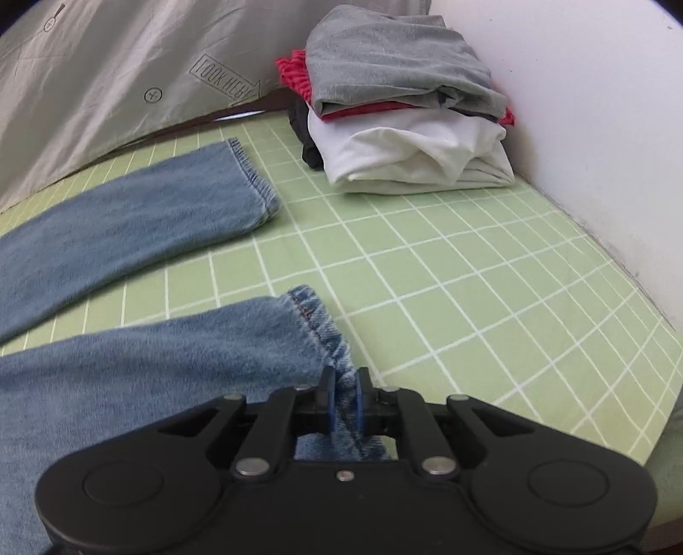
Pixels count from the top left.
(1) What distance separates the point at (365, 42) from the camera (inches)? Format: JSON
Solution: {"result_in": 10.8}
(2) I'm trying to tell which is farther from the camera, the green grid-lined mat located at (469, 277) or the point at (257, 342). Format: JSON
Solution: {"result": "green grid-lined mat located at (469, 277)"}
(3) For this image, is the point at (211, 44) less than 20 in away from the camera? Format: JSON
Solution: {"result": true}
(4) If I'm looking through this camera, how far away is the point at (582, 179) (inches)? Format: JSON
Solution: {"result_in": 11.1}
